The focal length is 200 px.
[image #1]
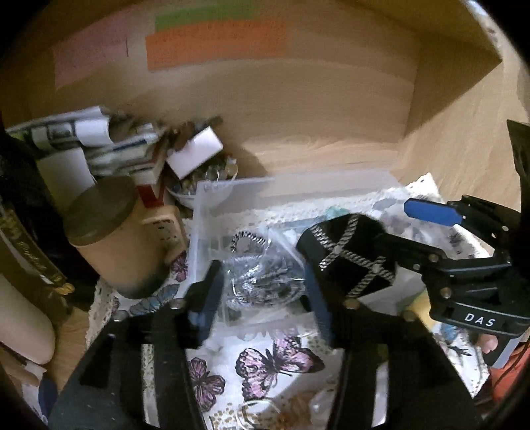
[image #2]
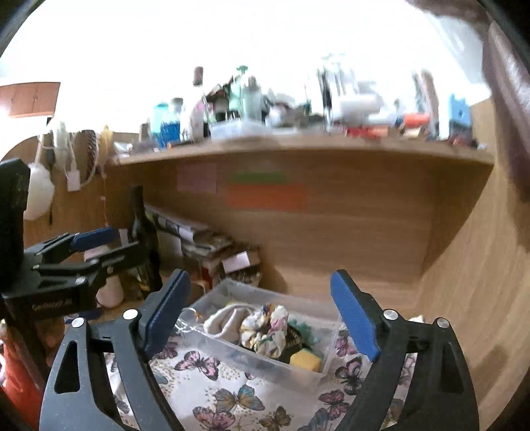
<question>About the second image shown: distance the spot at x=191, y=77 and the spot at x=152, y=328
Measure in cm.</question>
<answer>67.4 cm</answer>
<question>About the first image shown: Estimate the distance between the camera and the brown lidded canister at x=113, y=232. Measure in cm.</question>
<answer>12.6 cm</answer>
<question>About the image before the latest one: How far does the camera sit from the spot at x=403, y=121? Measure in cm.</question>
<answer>35.6 cm</answer>
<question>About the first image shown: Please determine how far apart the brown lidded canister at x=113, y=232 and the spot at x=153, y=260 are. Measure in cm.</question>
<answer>6.4 cm</answer>
